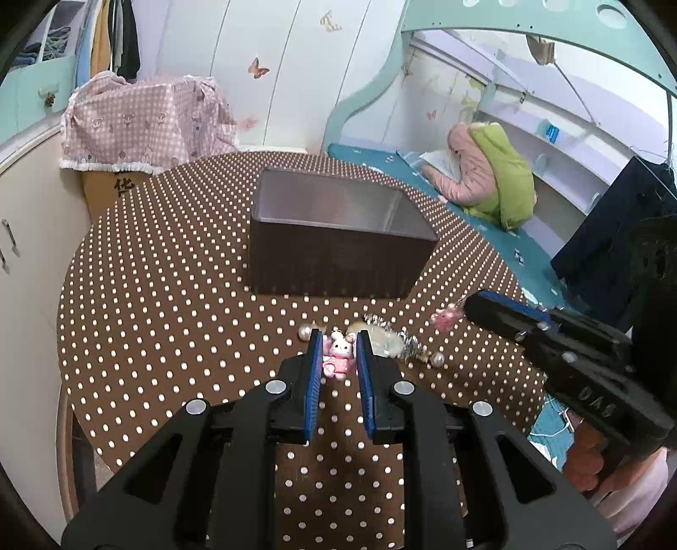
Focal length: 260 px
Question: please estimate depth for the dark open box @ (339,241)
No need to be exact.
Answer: 178 millimeters

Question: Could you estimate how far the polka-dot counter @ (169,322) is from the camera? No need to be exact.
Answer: 157 millimeters

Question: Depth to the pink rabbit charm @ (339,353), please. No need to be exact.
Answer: 123 millimeters

